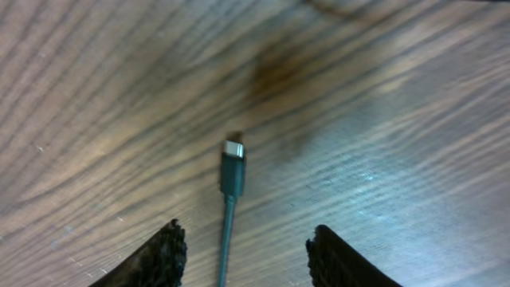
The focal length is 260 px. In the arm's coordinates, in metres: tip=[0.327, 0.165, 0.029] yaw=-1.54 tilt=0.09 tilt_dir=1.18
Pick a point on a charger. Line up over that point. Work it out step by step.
Charger: pixel (232, 172)
Where the gripper would land: (259, 182)
Offset right in the picture ≈ -0.013 m
Offset up in the picture ≈ 0.007 m
Picture right, in the arm's axes = (cos(yaw), sin(yaw)) = (cos(-1.54), sin(-1.54)) = (0.031, -1.000)
Picture up, in the arm's axes = (-sin(yaw), cos(yaw)) = (1.000, 0.031)
Move = offset right × picture right + offset up × picture up = -0.013 × (0.031, -1.000) + 0.007 × (1.000, 0.031) = (0.007, 0.013) m
Target = tip + move = (0.327, 0.165) + (0.007, 0.013) = (0.334, 0.178) m
Distance to move = √(0.007² + 0.013²) = 0.015 m
Lined up already (within 0.02 m)? 0.015 < 0.02, so yes
